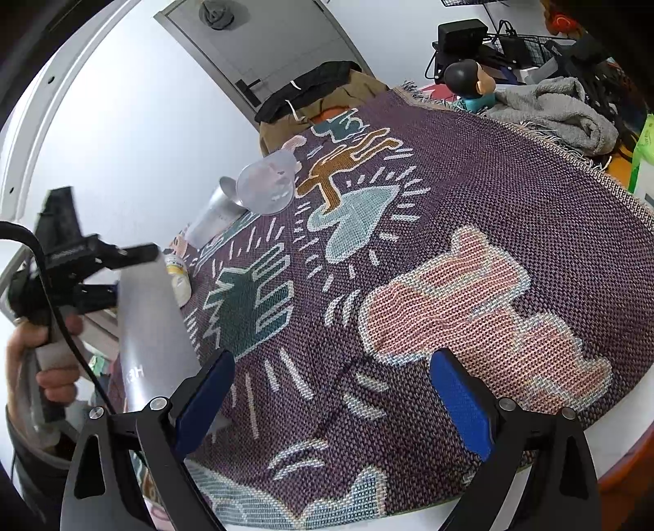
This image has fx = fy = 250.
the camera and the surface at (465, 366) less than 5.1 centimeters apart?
no
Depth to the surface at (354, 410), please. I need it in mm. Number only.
138
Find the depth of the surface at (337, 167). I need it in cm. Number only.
34.7
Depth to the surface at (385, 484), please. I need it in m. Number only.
0.097
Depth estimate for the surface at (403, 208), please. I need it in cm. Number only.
21.6
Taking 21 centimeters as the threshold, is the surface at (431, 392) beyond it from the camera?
no
